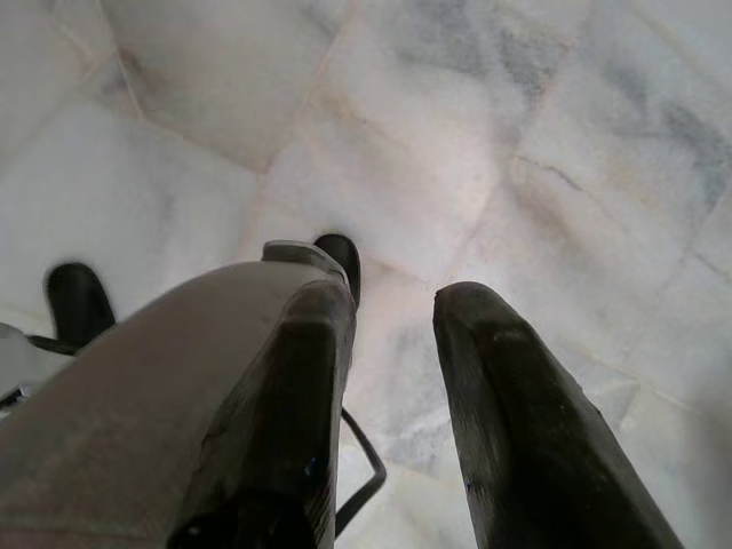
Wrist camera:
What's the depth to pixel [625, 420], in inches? 26.5 inches.
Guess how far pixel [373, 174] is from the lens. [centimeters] 61.1 centimeters.
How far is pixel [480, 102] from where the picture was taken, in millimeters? 609 millimeters.
